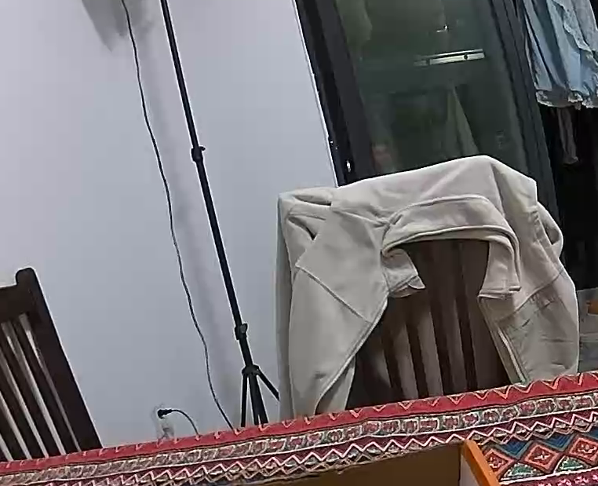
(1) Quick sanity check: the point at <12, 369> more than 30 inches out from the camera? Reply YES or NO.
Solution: YES.
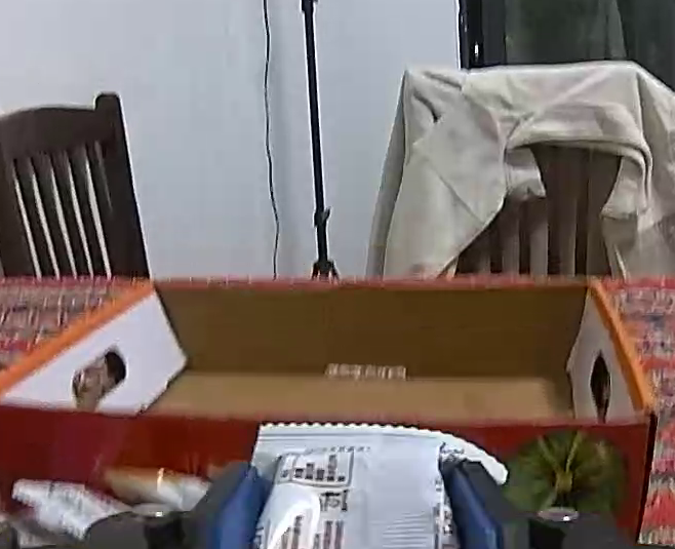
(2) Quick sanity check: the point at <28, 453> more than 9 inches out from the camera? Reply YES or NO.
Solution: YES.
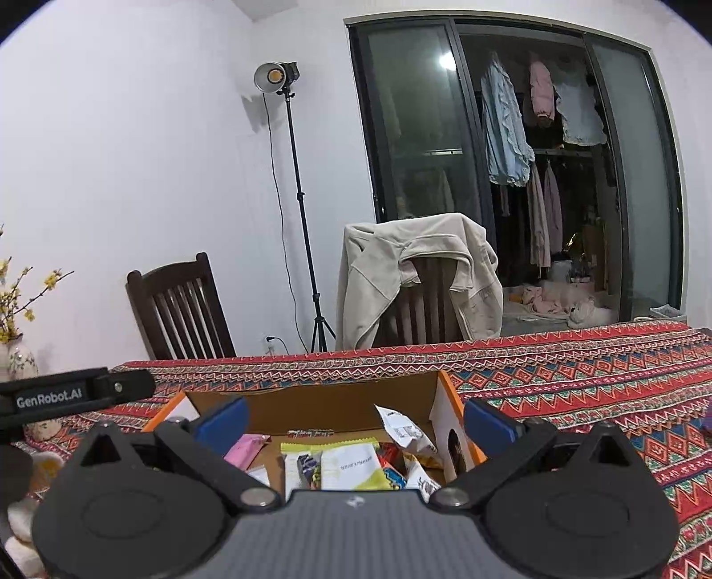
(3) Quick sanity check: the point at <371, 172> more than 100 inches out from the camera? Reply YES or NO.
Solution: NO.
